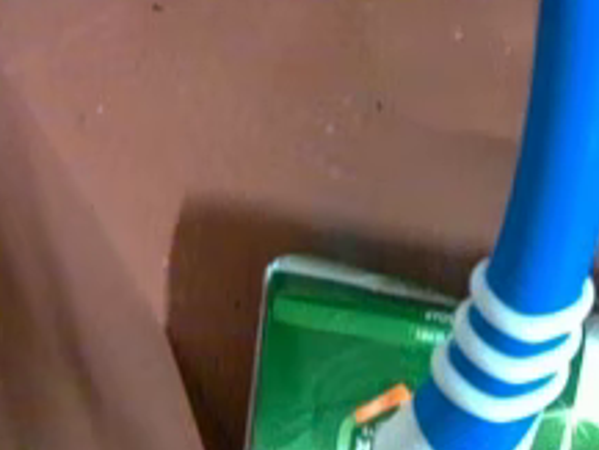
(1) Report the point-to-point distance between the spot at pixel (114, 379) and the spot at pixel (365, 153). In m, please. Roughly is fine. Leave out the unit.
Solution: 0.07
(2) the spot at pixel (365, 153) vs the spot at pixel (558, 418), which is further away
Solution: spot at pixel (365, 153)
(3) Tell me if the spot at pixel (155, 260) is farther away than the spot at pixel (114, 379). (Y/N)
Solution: Y
